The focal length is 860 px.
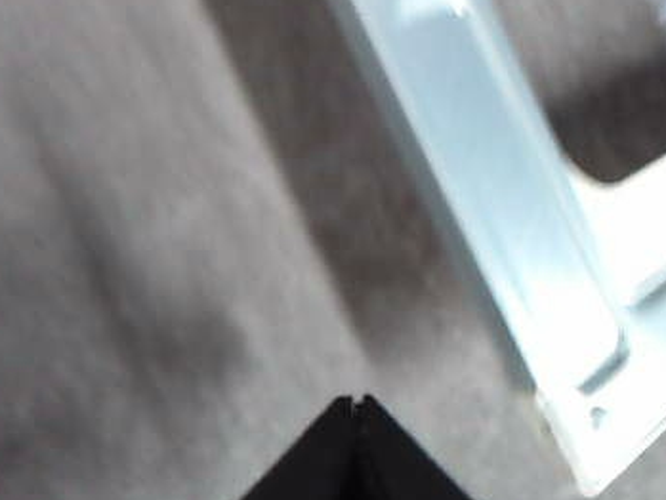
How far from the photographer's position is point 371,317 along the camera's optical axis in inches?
6.96

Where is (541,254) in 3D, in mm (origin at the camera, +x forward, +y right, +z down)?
(142, 34, 1)

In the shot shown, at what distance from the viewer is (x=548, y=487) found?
19.5 cm

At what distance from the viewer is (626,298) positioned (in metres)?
0.154

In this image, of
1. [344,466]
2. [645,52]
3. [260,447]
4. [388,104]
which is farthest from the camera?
[645,52]

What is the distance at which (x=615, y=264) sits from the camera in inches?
6.07

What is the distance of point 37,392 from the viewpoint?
0.451 ft

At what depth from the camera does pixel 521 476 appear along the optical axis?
0.628 ft

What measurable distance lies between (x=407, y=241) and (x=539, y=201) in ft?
0.154

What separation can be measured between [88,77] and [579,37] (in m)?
0.140

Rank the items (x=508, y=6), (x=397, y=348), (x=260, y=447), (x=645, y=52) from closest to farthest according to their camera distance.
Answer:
(x=260, y=447), (x=397, y=348), (x=508, y=6), (x=645, y=52)

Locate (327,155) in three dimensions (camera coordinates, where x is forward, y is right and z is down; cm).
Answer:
(17.9, -0.1, -2.0)

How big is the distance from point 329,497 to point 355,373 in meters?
0.074

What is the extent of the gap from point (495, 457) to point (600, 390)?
0.050m

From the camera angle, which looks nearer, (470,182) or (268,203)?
(470,182)

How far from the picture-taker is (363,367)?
0.173 meters

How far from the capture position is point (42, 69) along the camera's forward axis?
149 mm

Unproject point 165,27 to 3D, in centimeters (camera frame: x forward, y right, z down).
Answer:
(16.3, -3.1, -4.2)

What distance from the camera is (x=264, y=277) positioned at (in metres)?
0.165

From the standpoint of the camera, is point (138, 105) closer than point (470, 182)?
No

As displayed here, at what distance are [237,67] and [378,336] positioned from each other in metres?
0.061

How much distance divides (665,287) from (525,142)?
4.3 cm
